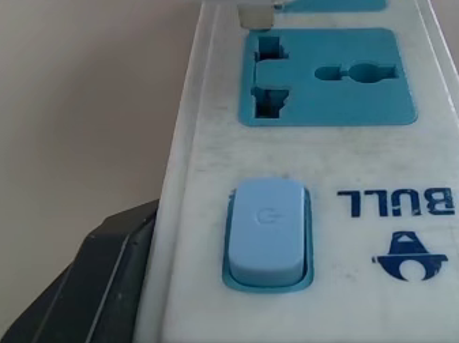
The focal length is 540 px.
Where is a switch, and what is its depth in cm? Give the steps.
Position in the image: (266, 251)
Opposite edges: (229, 233), (305, 233)
Size in the image = 305 - 229 = 76 px
True size ≈ 1.1 cm
Distance from the camera = focal length * true size / size in the image = 540 * 1.1 / 76 = 7.8 cm
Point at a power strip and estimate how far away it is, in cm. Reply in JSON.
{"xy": [417, 319], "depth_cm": 7.3}
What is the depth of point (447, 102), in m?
0.106
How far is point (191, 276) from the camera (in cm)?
7.7
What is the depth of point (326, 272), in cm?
7.8
